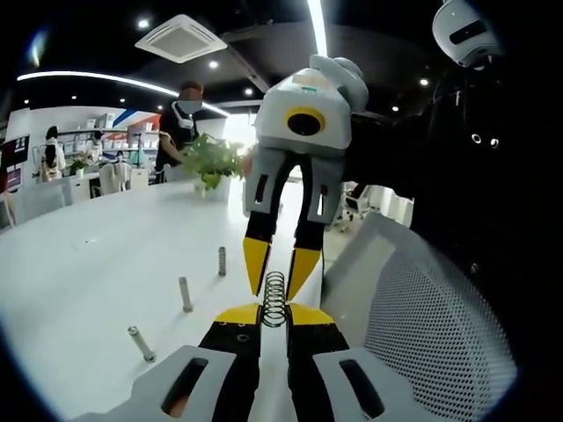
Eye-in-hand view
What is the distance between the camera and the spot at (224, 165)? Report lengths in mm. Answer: 790
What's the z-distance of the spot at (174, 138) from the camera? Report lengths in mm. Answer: 1219
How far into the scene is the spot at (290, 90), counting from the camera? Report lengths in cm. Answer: 9.8
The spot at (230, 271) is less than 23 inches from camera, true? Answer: yes
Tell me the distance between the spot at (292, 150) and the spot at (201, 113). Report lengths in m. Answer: 6.021
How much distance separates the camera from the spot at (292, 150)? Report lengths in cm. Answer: 15.8
